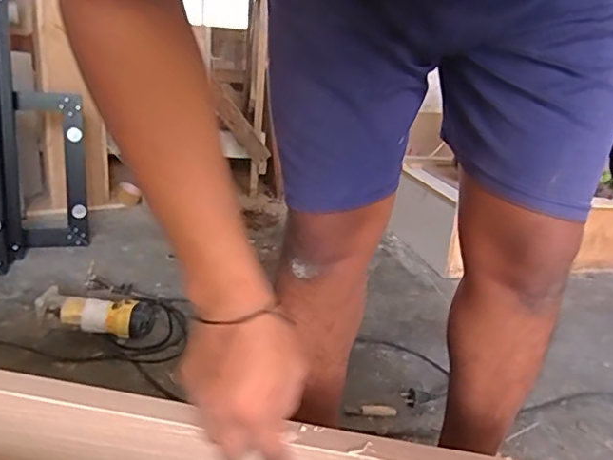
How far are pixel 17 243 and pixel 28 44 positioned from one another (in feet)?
2.384

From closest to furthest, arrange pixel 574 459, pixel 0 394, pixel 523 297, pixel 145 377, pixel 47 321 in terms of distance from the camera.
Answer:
pixel 0 394 < pixel 523 297 < pixel 574 459 < pixel 145 377 < pixel 47 321

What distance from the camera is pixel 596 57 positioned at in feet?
1.584

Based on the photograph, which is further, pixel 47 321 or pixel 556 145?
pixel 47 321

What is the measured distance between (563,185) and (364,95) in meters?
0.203

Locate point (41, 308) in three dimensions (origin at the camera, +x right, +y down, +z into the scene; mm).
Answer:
(-538, 159, 1114)

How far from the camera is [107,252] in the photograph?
63.01 inches

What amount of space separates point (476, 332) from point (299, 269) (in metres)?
0.212

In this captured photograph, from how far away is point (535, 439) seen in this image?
0.956 metres

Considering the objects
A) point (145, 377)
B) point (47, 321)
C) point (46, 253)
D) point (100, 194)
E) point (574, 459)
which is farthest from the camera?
point (100, 194)

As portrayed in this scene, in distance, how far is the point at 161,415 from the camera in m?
0.450

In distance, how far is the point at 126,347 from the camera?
43.67 inches

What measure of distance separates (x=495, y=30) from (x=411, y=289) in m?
1.059

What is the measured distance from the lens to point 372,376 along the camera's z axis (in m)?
1.108

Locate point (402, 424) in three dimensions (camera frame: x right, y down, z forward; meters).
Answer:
(0.172, 0.348, 0.967)

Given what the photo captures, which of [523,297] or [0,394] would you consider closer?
[0,394]

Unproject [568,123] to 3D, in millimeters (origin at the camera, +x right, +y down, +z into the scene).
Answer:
(241, -98, 492)

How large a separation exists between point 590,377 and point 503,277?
74.8cm

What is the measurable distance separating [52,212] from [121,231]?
249 millimetres

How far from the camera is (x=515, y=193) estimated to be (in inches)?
20.09

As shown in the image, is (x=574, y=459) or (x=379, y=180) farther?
(x=574, y=459)

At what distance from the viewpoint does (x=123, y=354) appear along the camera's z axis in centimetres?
108.1

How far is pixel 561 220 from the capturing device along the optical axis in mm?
502
